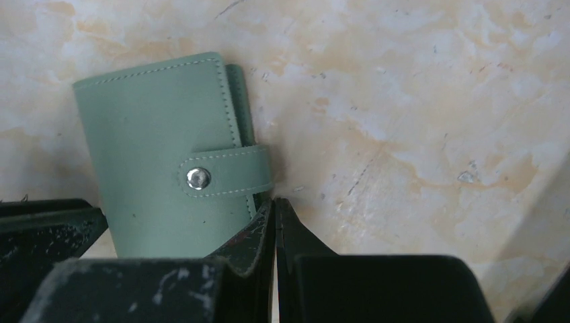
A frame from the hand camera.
1. Checking: how far is pixel (210, 102) from my camera right now, in m? Digits only.
0.132
2. please estimate depth for pixel (372, 68)
[m] Digits only.
0.142
3. Estimate the distance between the camera and pixel (202, 64). [m] Digits only.
0.130
4. For this image, determine the depth of pixel (489, 58). [m] Digits only.
0.140
